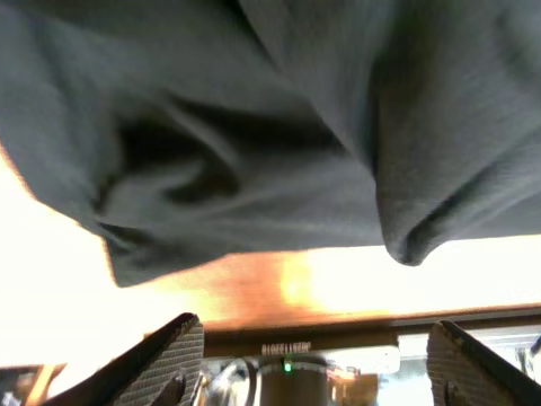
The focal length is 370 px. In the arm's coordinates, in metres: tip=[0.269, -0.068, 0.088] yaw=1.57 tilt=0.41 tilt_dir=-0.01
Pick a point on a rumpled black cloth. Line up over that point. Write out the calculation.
Rumpled black cloth: pixel (328, 124)
Where the gripper would land: (318, 111)
Gap right in the image ≈ 0.005 m
Gap up in the image ≈ -0.008 m
Image right, in the arm's axes = (cos(yaw), sin(yaw)) = (cos(1.57), sin(1.57)) = (0.001, 1.000)
Image up, in the arm's axes = (-sin(yaw), cos(yaw)) = (-1.000, 0.001)
Move = gap right × image right + gap up × image up = 0.005 × (0.001, 1.000) + (-0.008) × (-1.000, 0.001) = (0.008, 0.005) m
New position = tip + move = (0.269, -0.068) + (0.008, 0.005) = (0.277, -0.063) m
Distance to move = √(0.008² + 0.005²) = 0.009 m
Lined up before moving (within 0.02 m)? 0.009 < 0.02, so yes
